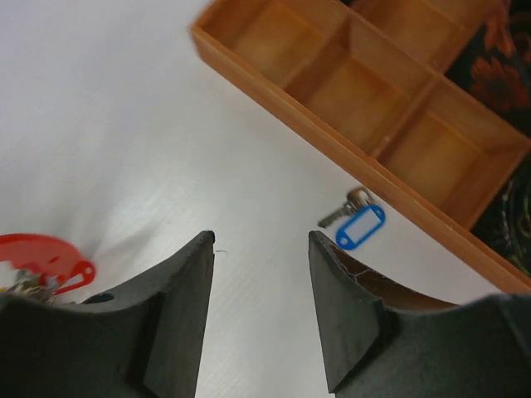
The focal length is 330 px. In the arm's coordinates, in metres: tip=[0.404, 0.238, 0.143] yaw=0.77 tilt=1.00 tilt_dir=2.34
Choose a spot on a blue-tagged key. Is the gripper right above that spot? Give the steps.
Blue-tagged key: pixel (369, 219)
Where the gripper would land: (262, 236)
Gap right in the picture ≈ 0.092 m
Gap up in the picture ≈ 0.015 m
Picture right, in the arm's axes = (cos(yaw), sin(yaw)) = (cos(0.77), sin(0.77)) = (0.718, 0.696)
Picture up, in the arm's axes = (-sin(yaw), cos(yaw)) = (-0.696, 0.718)
Move = gap right × picture right + gap up × picture up = 0.092 × (0.718, 0.696) + 0.015 × (-0.696, 0.718) = (0.056, 0.075) m
Target = tip + move = (0.404, 0.238) + (0.056, 0.075) = (0.460, 0.313) m
Distance to move = √(0.056² + 0.075²) = 0.094 m
Lined up (within 0.02 m)? 0.094 ≥ 0.02, so no
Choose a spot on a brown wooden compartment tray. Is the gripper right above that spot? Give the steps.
Brown wooden compartment tray: pixel (366, 94)
Where the gripper would land: (262, 236)
Gap right in the picture ≈ 0.091 m
Gap up in the picture ≈ 0.124 m
Picture right, in the arm's axes = (cos(yaw), sin(yaw)) = (cos(0.77), sin(0.77)) = (0.718, 0.696)
Picture up, in the arm's axes = (-sin(yaw), cos(yaw)) = (-0.696, 0.718)
Move = gap right × picture right + gap up × picture up = 0.091 × (0.718, 0.696) + 0.124 × (-0.696, 0.718) = (-0.021, 0.152) m
Target = tip + move = (0.404, 0.238) + (-0.021, 0.152) = (0.383, 0.390) m
Distance to move = √((-0.021)² + 0.152²) = 0.153 m
Lined up (within 0.02 m)? 0.153 ≥ 0.02, so no
